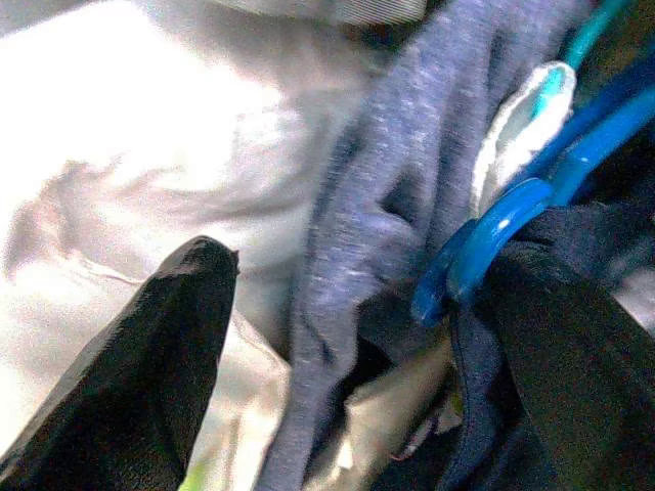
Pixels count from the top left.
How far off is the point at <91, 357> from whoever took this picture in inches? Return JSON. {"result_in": 2.4}
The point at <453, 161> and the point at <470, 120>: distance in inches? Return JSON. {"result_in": 0.4}
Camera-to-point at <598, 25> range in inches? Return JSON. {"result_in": 4.1}
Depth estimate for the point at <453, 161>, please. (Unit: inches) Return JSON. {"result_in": 3.9}
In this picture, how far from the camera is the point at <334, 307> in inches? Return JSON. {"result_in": 3.8}
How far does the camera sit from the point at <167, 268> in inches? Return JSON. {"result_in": 3.2}
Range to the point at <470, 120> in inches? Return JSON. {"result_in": 3.7}
